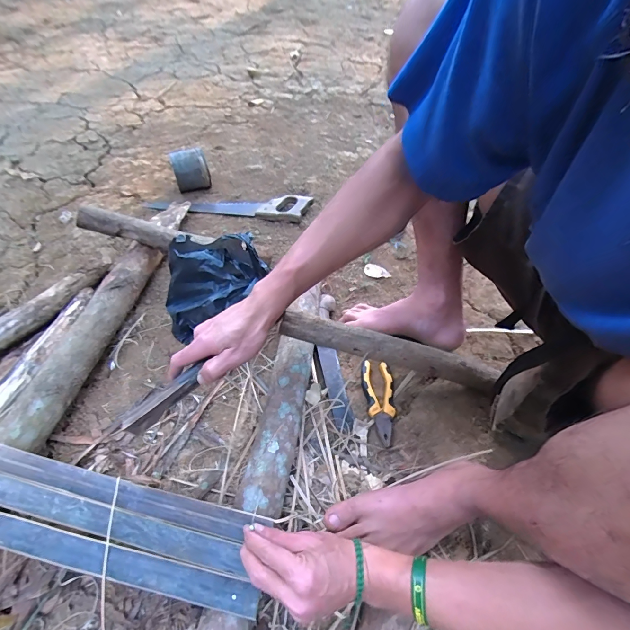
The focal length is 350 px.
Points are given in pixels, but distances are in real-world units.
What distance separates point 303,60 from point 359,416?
1.790 meters

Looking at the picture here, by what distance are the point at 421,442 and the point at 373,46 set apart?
6.952ft

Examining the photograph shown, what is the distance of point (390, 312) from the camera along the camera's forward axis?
638 millimetres

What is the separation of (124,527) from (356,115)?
143.4 cm

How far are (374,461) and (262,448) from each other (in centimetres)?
17.8

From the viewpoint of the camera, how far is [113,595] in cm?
36.5

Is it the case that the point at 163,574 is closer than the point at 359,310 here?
Yes

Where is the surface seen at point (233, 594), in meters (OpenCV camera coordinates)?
(-0.085, 0.295, 0.332)

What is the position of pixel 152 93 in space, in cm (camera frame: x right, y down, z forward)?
(-66.2, -88.6, 145.1)

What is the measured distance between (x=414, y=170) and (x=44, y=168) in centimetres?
116.5

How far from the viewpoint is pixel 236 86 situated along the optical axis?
149.4cm

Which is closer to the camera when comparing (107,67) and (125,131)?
(125,131)

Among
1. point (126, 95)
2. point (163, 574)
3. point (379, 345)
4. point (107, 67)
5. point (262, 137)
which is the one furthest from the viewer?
point (107, 67)

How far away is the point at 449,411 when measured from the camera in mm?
596

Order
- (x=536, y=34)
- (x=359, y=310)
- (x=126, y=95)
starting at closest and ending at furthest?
(x=536, y=34), (x=359, y=310), (x=126, y=95)

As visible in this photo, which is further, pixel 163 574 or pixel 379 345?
pixel 379 345

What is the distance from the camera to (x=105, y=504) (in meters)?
0.373

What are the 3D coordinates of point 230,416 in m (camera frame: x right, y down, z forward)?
(-0.138, 0.168, 0.546)

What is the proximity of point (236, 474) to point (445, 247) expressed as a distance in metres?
0.458

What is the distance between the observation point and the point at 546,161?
26.6 cm

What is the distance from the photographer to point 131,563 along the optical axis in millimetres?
339

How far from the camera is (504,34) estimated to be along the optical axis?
240 mm

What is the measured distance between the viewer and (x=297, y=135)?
119.4 centimetres
